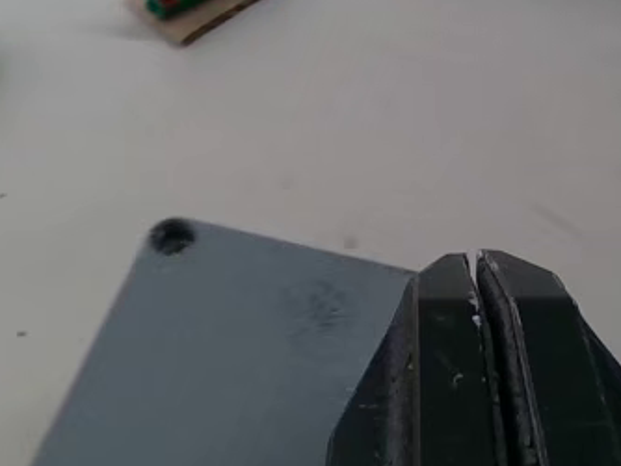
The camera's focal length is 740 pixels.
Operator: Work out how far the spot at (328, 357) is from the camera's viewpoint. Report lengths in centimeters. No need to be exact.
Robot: The spot at (328, 357) lies at roughly 12 centimeters from the camera.
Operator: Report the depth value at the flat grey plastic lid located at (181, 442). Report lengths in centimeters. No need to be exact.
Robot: In camera coordinates, the flat grey plastic lid located at (181, 442) has a depth of 11 centimeters.
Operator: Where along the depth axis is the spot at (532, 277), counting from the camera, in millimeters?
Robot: The distance from the camera to the spot at (532, 277) is 79 millimeters.
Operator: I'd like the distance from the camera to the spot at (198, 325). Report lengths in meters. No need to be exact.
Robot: Relative to the camera, the spot at (198, 325) sits at a depth of 0.13 meters.
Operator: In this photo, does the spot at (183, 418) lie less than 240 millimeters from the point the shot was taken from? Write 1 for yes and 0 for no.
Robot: 1
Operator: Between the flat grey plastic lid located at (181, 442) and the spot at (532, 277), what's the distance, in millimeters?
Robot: The spot at (532, 277) lies at a distance from the flat grey plastic lid located at (181, 442) of about 62 millimeters.
